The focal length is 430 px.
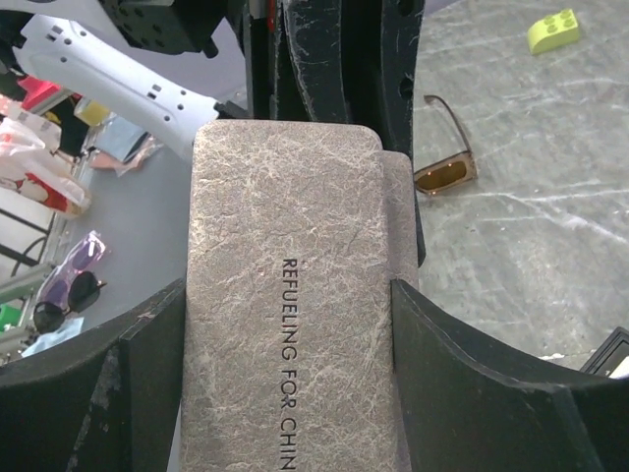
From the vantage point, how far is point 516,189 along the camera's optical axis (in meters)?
0.423

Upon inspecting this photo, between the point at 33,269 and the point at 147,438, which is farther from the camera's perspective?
the point at 33,269

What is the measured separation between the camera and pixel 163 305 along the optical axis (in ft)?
0.380

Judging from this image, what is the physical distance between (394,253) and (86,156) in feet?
3.146

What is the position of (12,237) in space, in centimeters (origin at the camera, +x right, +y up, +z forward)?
(-151.4, -0.7, 208.7)

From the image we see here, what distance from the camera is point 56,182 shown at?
738mm

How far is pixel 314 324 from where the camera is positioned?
5.27 inches

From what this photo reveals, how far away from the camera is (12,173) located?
70.2 cm

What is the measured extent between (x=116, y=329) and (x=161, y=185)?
2.211 feet

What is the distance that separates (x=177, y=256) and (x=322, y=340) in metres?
0.520

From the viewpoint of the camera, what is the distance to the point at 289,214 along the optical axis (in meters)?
0.141

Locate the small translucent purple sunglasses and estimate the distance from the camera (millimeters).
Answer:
(84,257), 684 millimeters

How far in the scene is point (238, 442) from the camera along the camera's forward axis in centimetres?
12.4

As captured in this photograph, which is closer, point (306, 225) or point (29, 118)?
point (306, 225)

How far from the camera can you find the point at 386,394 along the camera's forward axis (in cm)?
13.1

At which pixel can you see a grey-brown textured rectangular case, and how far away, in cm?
[285, 246], 13.9 cm

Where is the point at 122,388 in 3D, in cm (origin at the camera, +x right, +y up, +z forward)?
(-4.0, -3.2, 8.9)

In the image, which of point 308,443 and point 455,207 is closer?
point 308,443

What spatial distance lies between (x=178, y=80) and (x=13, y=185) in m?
0.338
